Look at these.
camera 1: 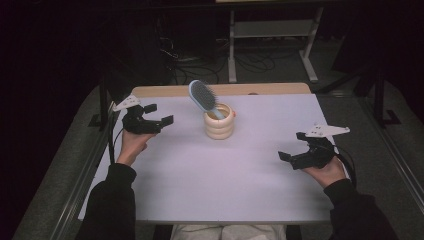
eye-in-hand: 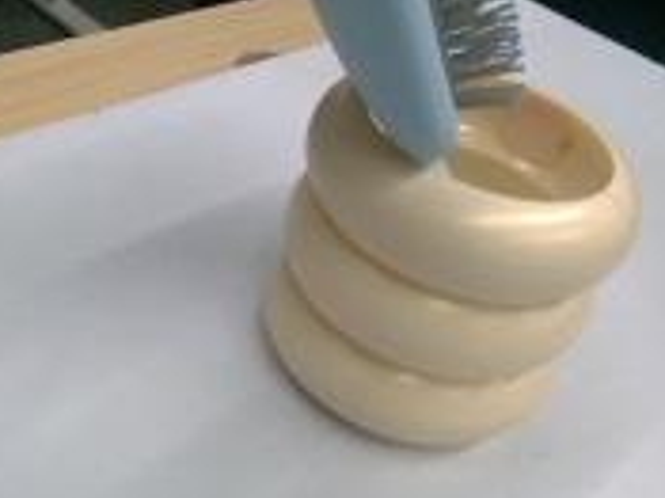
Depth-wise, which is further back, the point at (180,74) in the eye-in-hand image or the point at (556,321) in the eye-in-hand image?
the point at (180,74) in the eye-in-hand image

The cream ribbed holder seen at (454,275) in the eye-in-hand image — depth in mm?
232 mm

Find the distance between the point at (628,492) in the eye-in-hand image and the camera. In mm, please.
296 mm

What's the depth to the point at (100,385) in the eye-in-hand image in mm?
265 mm

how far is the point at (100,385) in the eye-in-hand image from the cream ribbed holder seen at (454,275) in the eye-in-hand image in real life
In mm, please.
119 mm

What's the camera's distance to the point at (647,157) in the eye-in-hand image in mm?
484 mm

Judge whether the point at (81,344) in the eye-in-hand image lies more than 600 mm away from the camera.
no

